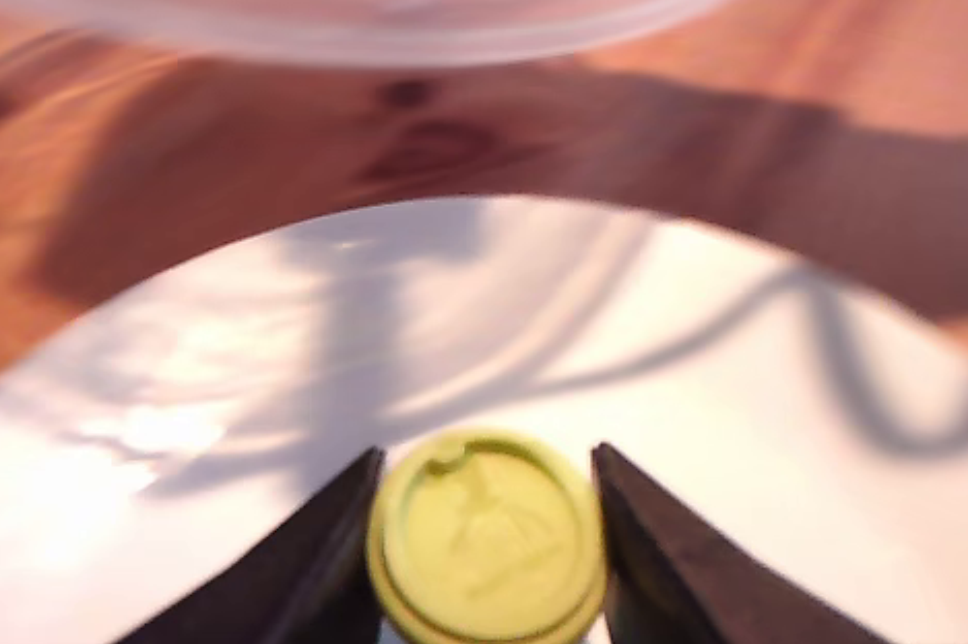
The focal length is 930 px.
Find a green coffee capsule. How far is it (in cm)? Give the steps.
Pixel: (490, 560)
Opposite edges: (366, 552), (603, 552)
Apparent span = 603 - 366 = 237 px
Real span: about 2.8 cm
Depth = focal length * real span / apparent span = 930 * 2.8 / 237 = 11.0 cm
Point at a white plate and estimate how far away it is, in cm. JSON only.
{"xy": [770, 424], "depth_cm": 17.0}
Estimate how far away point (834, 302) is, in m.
0.182
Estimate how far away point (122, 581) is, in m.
0.150
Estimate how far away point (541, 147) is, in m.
0.243
